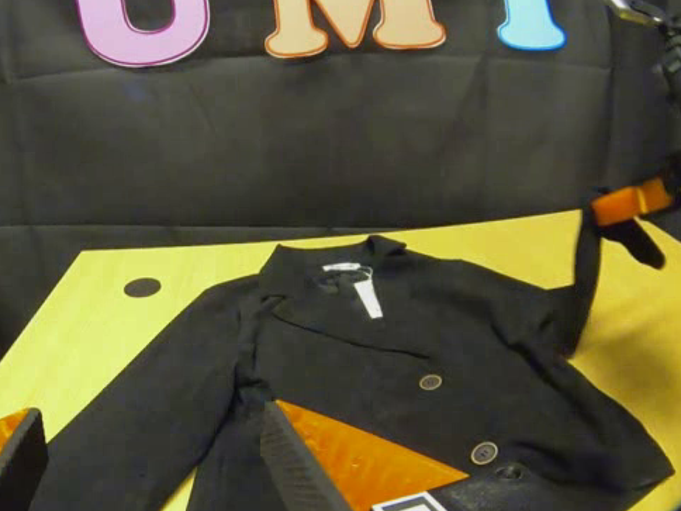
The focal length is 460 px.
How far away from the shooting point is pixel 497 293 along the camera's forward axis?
53.9 centimetres

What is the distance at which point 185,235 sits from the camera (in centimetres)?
81.9

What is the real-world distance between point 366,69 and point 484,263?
0.42 m

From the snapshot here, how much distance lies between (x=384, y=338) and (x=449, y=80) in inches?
22.02

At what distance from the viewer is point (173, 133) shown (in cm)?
74.1

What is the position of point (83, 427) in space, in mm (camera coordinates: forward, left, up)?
(316, 202, -180)

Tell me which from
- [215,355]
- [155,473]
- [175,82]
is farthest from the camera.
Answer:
[175,82]

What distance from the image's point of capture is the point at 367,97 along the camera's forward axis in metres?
0.76

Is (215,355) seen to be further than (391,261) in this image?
No

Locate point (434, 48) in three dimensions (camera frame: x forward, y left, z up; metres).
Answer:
(0.738, -0.210, 0.406)

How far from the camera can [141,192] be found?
771 mm

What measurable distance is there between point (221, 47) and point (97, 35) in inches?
9.64

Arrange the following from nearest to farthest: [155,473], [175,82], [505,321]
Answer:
[155,473] → [505,321] → [175,82]

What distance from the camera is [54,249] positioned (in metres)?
0.76

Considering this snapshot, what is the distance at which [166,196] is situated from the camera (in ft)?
2.57

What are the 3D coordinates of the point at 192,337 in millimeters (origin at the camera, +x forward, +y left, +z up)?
(454, 154, -102)

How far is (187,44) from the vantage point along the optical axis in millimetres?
675

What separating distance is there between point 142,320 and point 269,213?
1.319ft

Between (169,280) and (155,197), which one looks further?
(155,197)

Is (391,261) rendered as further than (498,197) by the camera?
No

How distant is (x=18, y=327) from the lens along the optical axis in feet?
2.58

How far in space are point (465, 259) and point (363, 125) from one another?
1.070 ft

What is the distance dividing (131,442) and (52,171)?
0.67m
